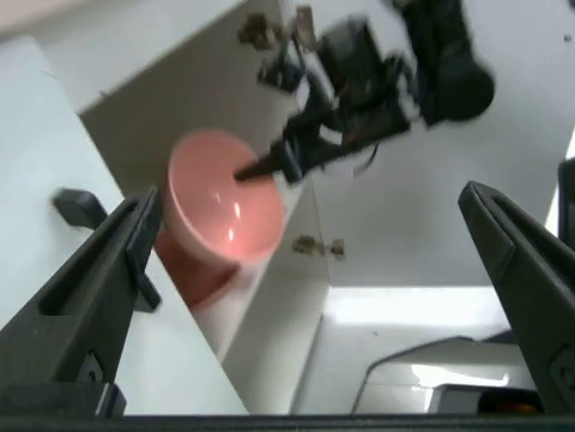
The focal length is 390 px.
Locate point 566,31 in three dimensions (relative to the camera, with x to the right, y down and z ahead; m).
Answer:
(0.352, -0.233, 0.491)

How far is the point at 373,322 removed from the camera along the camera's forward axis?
2.893 feet

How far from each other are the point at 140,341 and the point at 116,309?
189 mm

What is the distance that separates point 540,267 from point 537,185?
643 mm

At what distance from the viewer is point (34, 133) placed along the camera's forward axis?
0.608ft

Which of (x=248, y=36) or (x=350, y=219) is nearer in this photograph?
(x=248, y=36)

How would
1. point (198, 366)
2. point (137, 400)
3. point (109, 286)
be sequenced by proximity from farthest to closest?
point (198, 366) > point (137, 400) > point (109, 286)

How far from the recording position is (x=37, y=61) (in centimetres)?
18.5

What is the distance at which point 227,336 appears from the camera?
0.438 m

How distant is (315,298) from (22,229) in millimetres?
672

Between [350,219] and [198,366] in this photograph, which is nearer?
[198,366]

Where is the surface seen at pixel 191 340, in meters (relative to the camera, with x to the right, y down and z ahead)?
(-0.079, 0.103, 0.322)

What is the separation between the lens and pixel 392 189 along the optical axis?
0.668m

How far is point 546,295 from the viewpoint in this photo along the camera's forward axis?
3.44 inches

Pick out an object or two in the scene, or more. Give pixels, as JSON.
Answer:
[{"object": "red vessel", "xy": [192, 270]}]

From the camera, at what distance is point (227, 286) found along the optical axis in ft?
1.565

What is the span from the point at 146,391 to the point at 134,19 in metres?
0.246

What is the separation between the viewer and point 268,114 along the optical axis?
62.1 cm
